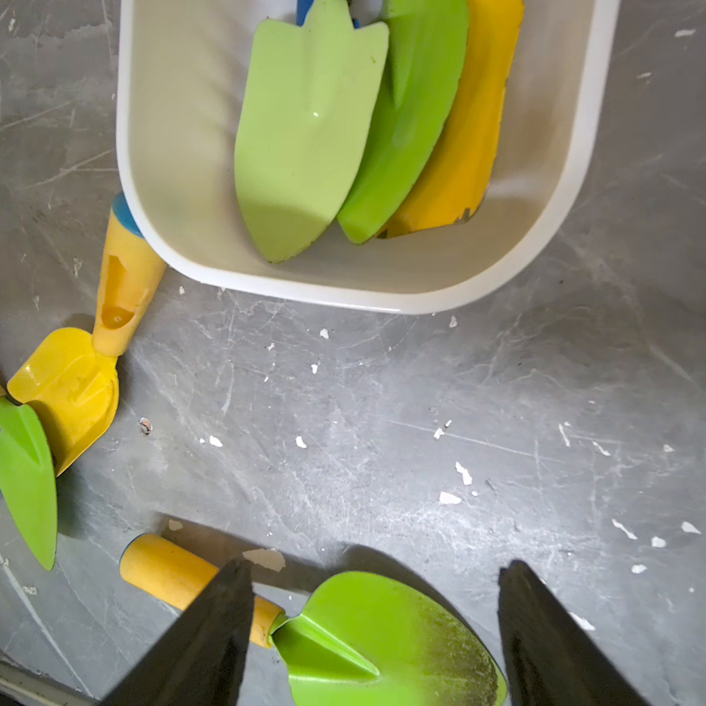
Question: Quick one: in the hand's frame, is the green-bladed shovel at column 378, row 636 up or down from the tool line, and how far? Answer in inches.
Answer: down 4

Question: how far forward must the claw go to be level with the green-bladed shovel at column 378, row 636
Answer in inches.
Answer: 2

